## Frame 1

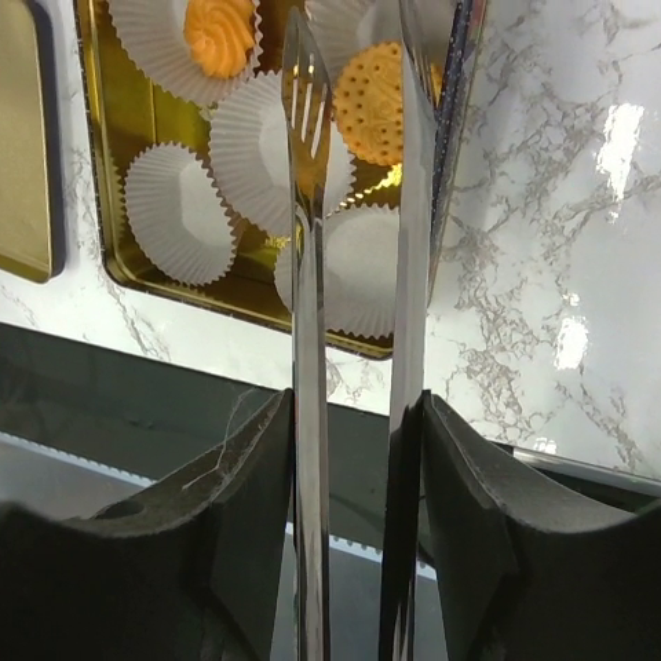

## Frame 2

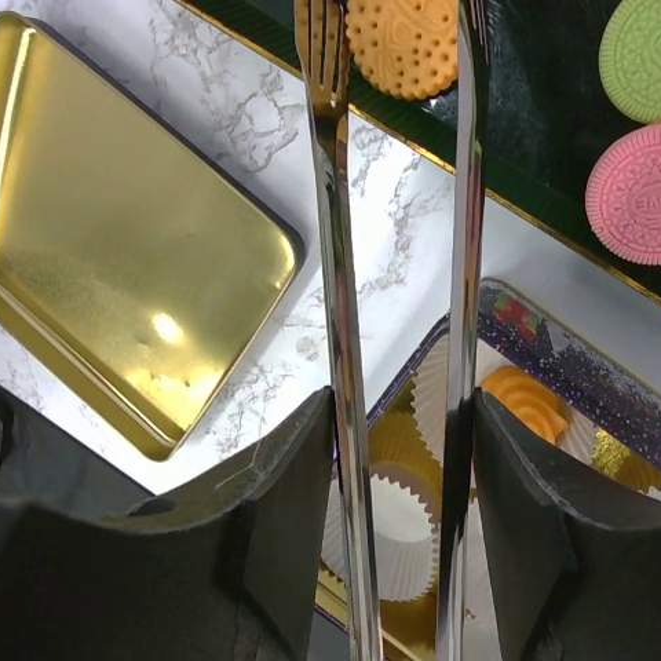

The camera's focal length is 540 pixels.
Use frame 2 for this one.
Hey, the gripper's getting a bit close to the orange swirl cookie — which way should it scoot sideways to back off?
Left
